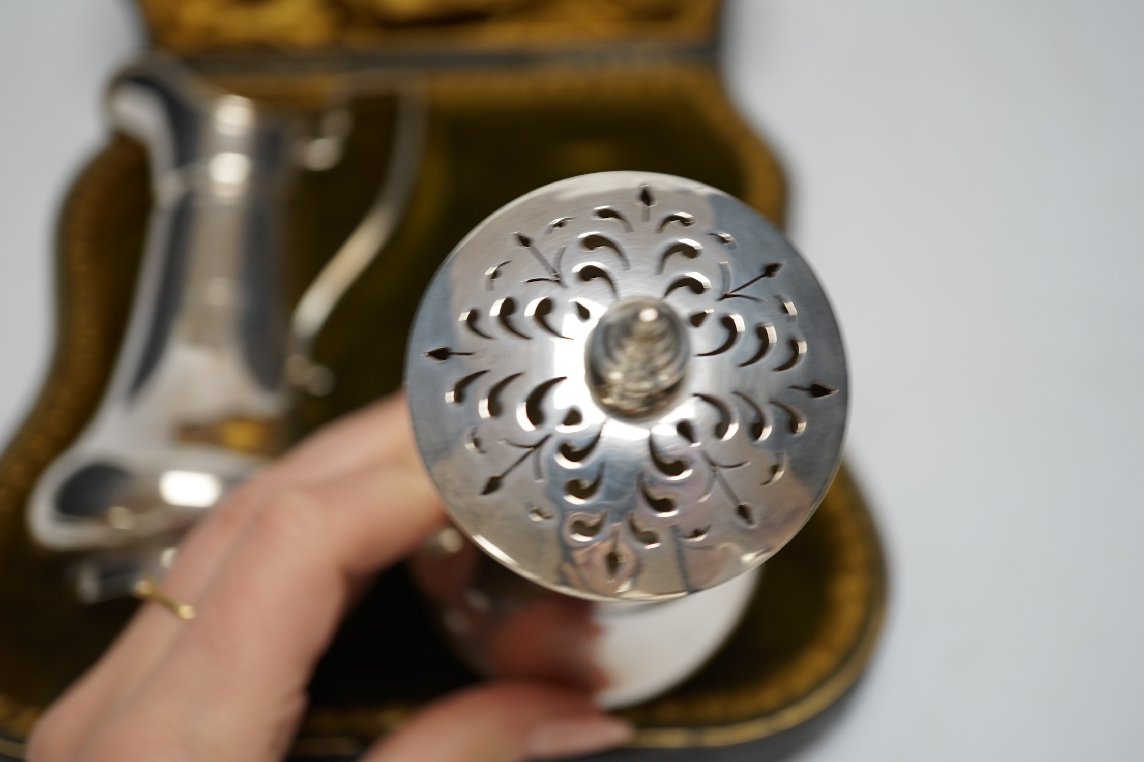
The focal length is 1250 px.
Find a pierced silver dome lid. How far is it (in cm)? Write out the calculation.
Pixel: (626, 387)
Edge pixels: (420, 312), (835, 463)
Size in pixels = √((835 - 420)² + (463 - 312)²) = 442 px
Physical size ≈ 4.8 cm
Depth = focal length · physical size / size in pixels = 1250 · 4.8 / 442 = 13.6 cm
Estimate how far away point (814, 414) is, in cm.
13.6
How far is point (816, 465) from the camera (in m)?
0.135
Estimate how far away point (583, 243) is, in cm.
13.8
